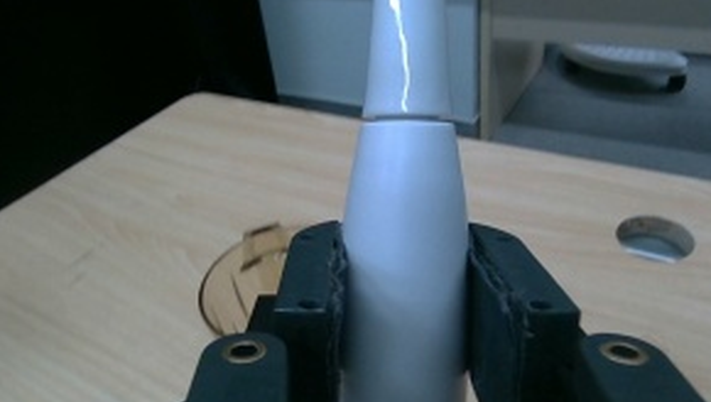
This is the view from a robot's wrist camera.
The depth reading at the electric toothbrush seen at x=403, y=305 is 0.3 ft.
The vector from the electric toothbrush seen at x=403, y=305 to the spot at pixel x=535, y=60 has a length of 6.1 ft.
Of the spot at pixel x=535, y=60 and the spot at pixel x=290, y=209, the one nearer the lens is the spot at pixel x=290, y=209.
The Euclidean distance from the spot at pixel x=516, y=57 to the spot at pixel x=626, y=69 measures 1.1 ft.
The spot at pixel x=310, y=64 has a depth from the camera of 5.6 ft.
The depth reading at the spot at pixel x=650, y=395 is 0.2 ft.
